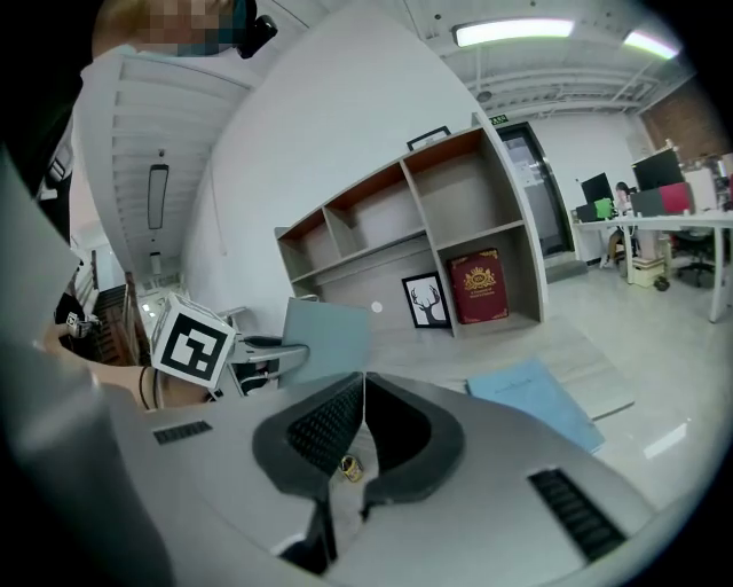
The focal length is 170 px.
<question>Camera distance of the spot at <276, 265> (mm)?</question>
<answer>985 millimetres</answer>
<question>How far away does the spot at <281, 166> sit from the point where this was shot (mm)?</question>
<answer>794 millimetres</answer>
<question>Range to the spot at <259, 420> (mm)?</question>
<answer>47 millimetres</answer>
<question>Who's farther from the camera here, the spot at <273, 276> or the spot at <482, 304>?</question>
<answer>the spot at <273, 276></answer>
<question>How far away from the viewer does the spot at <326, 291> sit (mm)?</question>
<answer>839 millimetres</answer>
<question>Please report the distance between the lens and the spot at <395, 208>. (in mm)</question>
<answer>597 millimetres</answer>
